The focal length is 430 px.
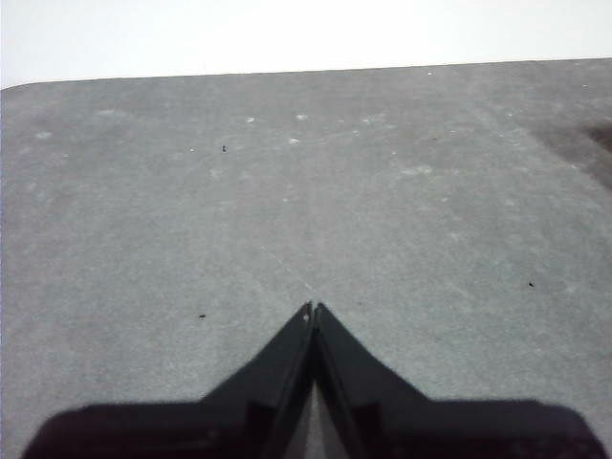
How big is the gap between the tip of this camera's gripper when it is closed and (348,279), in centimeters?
16.8

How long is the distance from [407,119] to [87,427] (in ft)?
1.741

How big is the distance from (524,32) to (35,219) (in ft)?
2.462

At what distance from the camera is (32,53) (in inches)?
25.74

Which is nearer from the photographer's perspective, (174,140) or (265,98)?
(174,140)

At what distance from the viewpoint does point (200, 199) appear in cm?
38.9

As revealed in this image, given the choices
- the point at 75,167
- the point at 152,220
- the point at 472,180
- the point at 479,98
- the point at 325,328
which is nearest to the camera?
the point at 325,328

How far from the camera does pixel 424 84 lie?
0.648 metres

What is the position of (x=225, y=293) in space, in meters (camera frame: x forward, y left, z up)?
(0.290, 0.059, -0.042)

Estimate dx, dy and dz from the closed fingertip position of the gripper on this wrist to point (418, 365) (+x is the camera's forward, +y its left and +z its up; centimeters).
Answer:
(10.8, -5.8, -4.8)

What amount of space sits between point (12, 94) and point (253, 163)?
44.5 cm

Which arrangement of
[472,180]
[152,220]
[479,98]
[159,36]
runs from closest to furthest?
[152,220]
[472,180]
[479,98]
[159,36]

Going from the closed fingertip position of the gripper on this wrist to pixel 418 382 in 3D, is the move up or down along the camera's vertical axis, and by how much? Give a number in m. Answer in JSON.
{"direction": "down", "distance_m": 0.054}

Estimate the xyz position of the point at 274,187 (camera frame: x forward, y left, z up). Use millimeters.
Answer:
(405, 36, 39)

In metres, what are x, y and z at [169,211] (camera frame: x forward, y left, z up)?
(0.373, 0.123, 0.016)

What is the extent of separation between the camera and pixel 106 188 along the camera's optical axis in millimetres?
405

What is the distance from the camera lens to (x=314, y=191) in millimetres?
397

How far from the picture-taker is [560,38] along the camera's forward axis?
2.402ft

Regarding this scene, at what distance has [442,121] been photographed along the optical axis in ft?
1.740

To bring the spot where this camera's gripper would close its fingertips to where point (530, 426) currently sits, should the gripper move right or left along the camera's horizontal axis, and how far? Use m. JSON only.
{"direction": "right", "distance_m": 0.026}

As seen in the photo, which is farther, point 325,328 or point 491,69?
point 491,69

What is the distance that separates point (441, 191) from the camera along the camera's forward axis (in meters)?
0.393

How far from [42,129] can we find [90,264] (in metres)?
0.301

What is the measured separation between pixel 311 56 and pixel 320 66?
2.2cm

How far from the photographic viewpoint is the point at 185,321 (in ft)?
0.885

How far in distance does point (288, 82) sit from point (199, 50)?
150 millimetres

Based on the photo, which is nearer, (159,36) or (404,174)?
(404,174)
